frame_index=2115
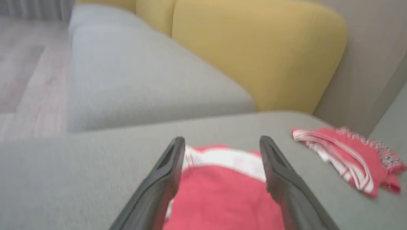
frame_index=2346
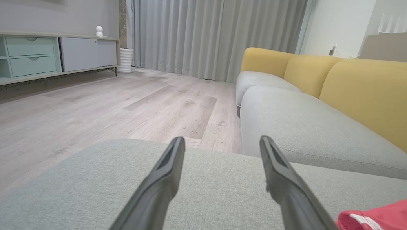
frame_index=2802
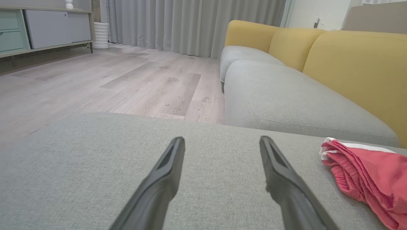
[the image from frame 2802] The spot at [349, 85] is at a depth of 0.946 m.
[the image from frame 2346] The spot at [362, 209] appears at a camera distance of 0.268 m.
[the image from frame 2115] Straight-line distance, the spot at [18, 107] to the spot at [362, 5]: 1.519 m.
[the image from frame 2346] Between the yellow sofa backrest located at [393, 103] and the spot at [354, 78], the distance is 0.371 m.
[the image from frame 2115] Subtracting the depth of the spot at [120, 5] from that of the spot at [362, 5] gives -1.645 m.
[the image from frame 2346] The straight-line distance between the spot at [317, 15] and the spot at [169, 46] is 2.434 m.
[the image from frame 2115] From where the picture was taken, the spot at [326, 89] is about 0.786 m away.
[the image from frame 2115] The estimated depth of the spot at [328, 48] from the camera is 0.640 m.
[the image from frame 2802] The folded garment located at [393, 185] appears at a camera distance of 0.208 m.
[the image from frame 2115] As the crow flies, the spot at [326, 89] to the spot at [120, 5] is 2.372 m.
